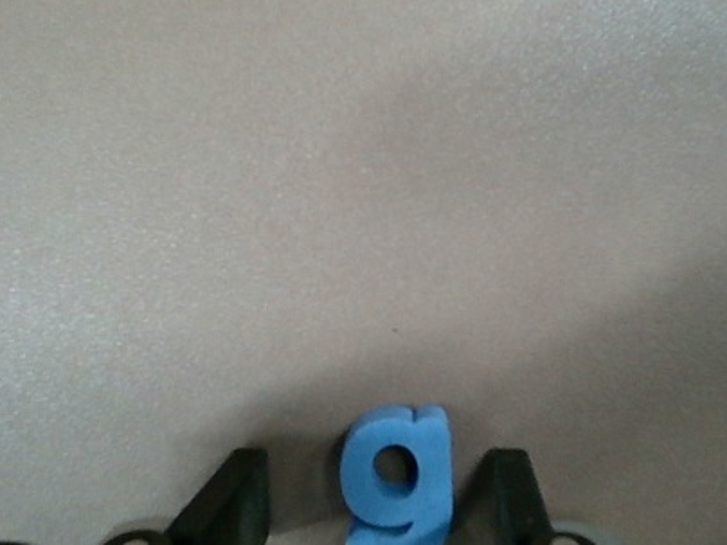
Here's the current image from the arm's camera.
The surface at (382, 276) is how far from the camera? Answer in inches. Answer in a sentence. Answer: The z-distance from the camera to the surface at (382, 276) is 5.9 in.
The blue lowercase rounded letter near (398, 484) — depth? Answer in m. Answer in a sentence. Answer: From the viewpoint of this photo, the blue lowercase rounded letter near (398, 484) is 0.153 m away.
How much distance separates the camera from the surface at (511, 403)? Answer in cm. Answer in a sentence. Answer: Measured from the camera, the surface at (511, 403) is 15.2 cm away.
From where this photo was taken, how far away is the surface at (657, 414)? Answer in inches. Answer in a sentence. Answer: The surface at (657, 414) appears at a camera distance of 5.9 in.
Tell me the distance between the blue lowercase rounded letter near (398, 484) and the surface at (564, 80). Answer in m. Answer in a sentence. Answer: The blue lowercase rounded letter near (398, 484) and the surface at (564, 80) are 0.094 m apart.
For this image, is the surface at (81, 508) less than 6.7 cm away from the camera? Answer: No.
